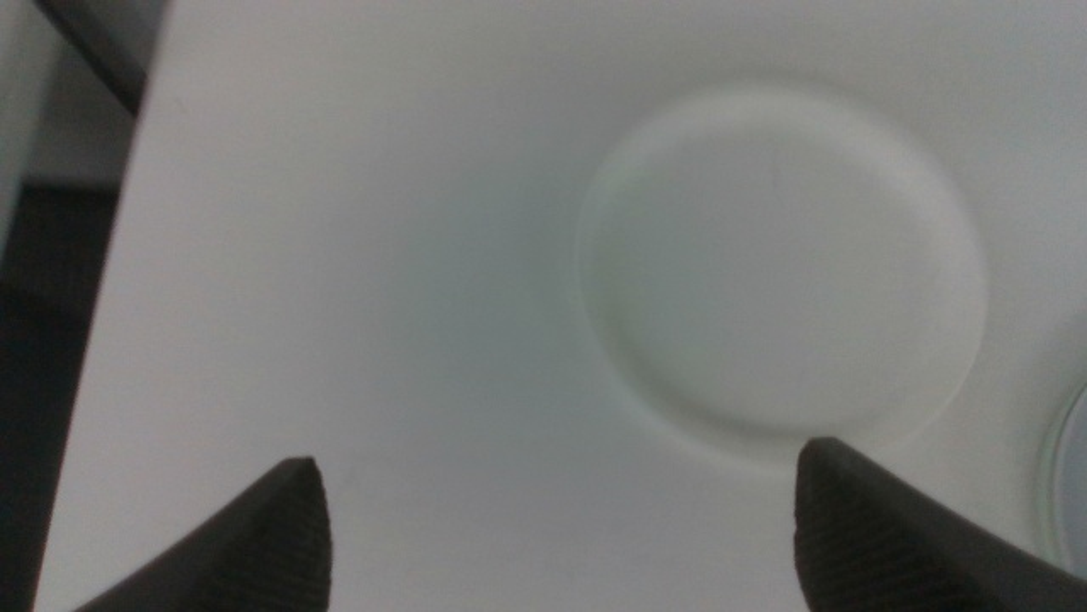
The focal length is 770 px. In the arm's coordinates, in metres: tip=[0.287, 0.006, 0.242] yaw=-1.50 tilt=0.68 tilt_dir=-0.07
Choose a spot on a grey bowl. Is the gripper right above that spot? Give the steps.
Grey bowl: at (1070, 481)
Going straight down, the gripper lands at: (504, 535)
Error right in the picture ≈ 0.249 m
Error up in the picture ≈ 0.015 m
Picture right, in the arm's axes = (cos(yaw), sin(yaw)) = (cos(-1.50), sin(-1.50)) = (0.071, -0.997)
Picture up, in the arm's axes = (-sin(yaw), cos(yaw)) = (0.997, 0.071)
Move = error right * picture right + error up * picture up = 0.249 * (0.071, -0.997) + 0.015 * (0.997, 0.071) = (0.033, -0.247) m
Goal = tip + move = (0.287, 0.006) + (0.033, -0.247) = (0.320, -0.241) m
Length of the move = sqrt(0.033^2 + (-0.247)^2) = 0.249 m
Lined up (within 0.02 m)? 0.249 >= 0.02, so no
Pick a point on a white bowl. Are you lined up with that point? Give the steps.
White bowl: at (782, 281)
Going straight down, the gripper lands at: (504, 535)
Error right in the picture ≈ 0.131 m
Error up in the picture ≈ 0.111 m
Picture right, in the arm's axes = (cos(yaw), sin(yaw)) = (cos(-1.50), sin(-1.50)) = (0.071, -0.997)
Picture up, in the arm's axes = (-sin(yaw), cos(yaw)) = (0.997, 0.071)
Move = error right * picture right + error up * picture up = 0.131 * (0.071, -0.997) + 0.111 * (0.997, 0.071) = (0.120, -0.123) m
Goal = tip + move = (0.287, 0.006) + (0.120, -0.123) = (0.407, -0.117) m
Length of the move = sqrt(0.120^2 + (-0.123)^2) = 0.172 m
Lined up (within 0.02 m)? 0.172 >= 0.02, so no
